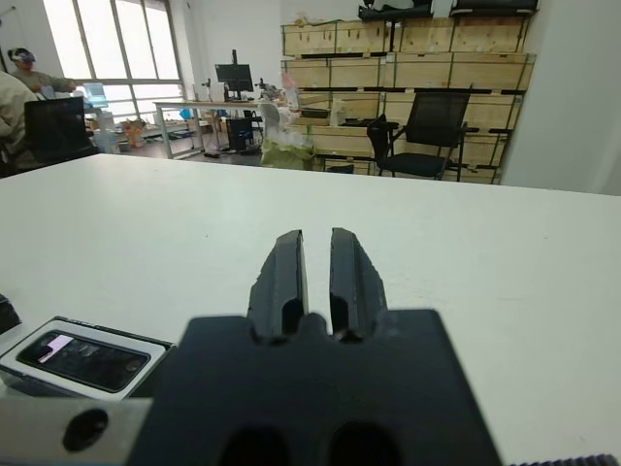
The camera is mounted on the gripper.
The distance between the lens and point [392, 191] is 21.5 inches.
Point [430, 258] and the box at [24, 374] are 14.0 inches apart.
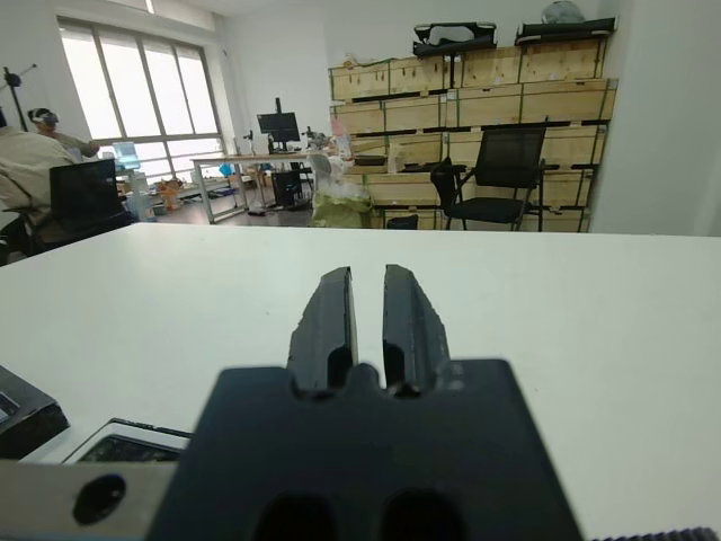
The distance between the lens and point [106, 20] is 138.1 inches.
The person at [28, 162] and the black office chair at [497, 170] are 114.8 inches apart.
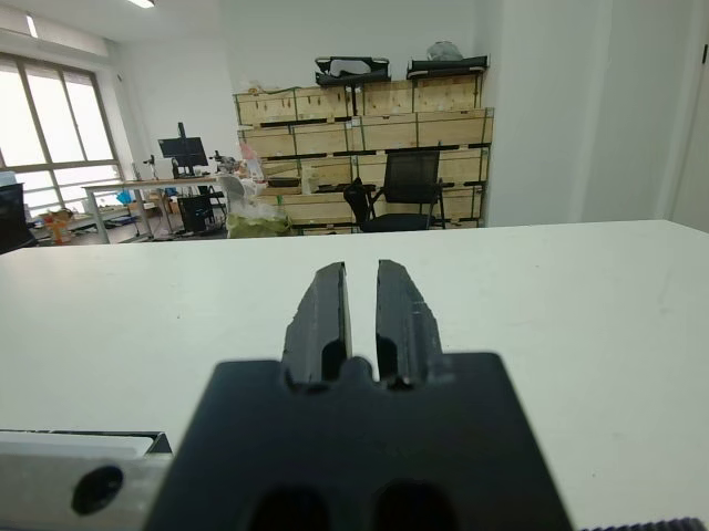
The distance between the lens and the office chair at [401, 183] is 104.2 inches.
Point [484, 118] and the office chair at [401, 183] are 34.8 inches apart.
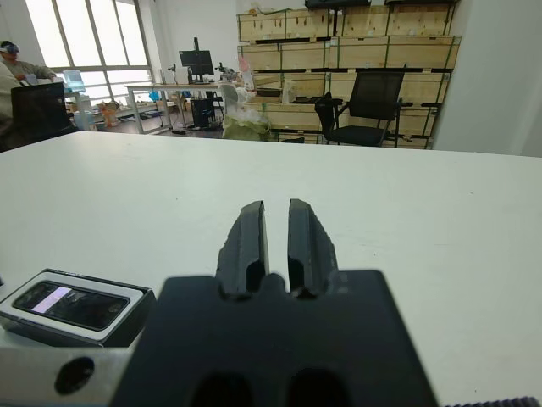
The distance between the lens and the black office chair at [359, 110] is 96.0 inches.
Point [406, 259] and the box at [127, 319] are 9.8 inches apart.
